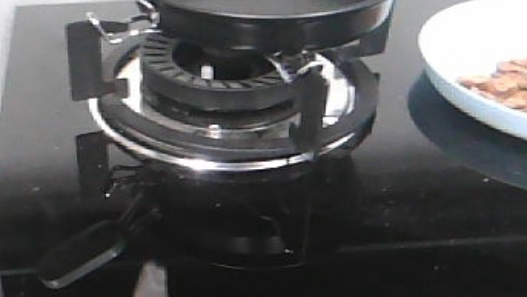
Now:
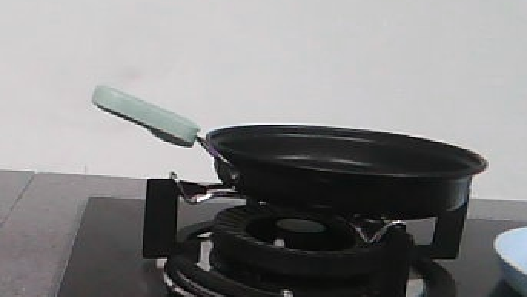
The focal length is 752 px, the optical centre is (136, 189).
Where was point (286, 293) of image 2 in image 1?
[213, 128]
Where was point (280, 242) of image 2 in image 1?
[207, 70]
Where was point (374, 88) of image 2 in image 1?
out of view
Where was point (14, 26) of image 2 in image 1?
out of view
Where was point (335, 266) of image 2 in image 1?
[259, 97]
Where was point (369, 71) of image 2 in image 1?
out of view
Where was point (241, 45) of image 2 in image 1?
out of view
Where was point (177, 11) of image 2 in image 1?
out of view
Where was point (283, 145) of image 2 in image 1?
out of view
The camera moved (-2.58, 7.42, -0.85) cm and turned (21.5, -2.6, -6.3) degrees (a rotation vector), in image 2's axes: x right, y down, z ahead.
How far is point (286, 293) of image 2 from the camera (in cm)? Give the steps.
In image 1: (213, 128)
Lens distortion: small
Corrected for the turn = (213, 128) rotated by (-21.5, 2.6, 6.3) degrees = (243, 428)
Shift in y = 428 - 293 = 135 px
Pixels from centre = 428 - 189 = 239 px
Depth = (focal length * move down - pixels from centre * move ahead) / shift = (752 * 7.42 - 239 * (-0.85)) / 135 = (5579.84 - (-203.15)) / 135 = 5782.99 / 135 = 42.8 cm
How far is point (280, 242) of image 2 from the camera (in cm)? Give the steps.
In image 1: (207, 70)
Lens distortion: small
Corrected for the turn = (207, 70) rotated by (-21.5, 2.6, 6.3) degrees = (240, 366)
Shift in y = 366 - 242 = 124 px
Pixels from centre = 366 - 189 = 177 px
Depth = (focal length * move down - pixels from centre * move ahead) / shift = (752 * 7.42 - 177 * (-0.85)) / 124 = (5579.84 - (-150.45)) / 124 = 5730.29 / 124 = 46.2 cm
